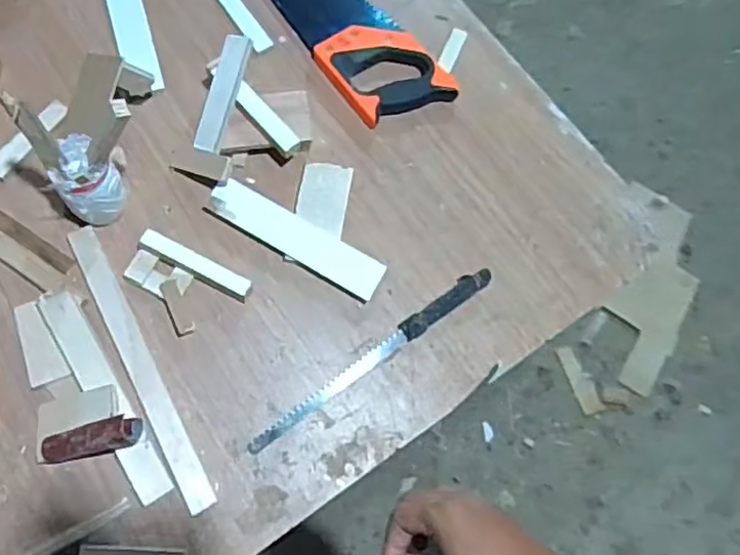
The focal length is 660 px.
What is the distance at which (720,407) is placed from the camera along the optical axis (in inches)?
59.10

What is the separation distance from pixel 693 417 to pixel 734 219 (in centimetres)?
49.9

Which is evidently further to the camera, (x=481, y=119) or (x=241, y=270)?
(x=481, y=119)

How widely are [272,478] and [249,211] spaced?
27.6 centimetres

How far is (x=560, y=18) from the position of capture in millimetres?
1802

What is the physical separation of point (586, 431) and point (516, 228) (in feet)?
2.720

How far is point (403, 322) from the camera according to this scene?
2.315 feet

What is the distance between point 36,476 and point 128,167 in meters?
0.335

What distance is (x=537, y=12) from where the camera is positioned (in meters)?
1.795

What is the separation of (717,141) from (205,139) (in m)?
1.391

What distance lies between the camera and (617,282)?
75.7 cm

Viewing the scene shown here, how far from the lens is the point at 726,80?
5.712 feet

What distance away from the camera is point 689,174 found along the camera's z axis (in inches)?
64.86

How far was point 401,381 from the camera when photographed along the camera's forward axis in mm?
693

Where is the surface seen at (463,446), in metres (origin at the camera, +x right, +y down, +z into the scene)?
(0.190, 0.350, 1.422)

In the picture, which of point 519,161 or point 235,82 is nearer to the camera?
point 235,82

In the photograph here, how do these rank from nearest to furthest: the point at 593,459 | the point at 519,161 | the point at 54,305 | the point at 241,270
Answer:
the point at 54,305 < the point at 241,270 < the point at 519,161 < the point at 593,459

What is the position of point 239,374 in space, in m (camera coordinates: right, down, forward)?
(-0.135, 0.099, 0.675)

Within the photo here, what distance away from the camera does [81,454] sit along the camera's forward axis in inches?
23.30

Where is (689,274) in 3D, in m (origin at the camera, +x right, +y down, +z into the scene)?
(0.716, -0.009, 1.584)

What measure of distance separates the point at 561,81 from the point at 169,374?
1.344 m

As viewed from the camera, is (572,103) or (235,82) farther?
(572,103)

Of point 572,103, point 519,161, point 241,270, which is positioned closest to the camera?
point 241,270
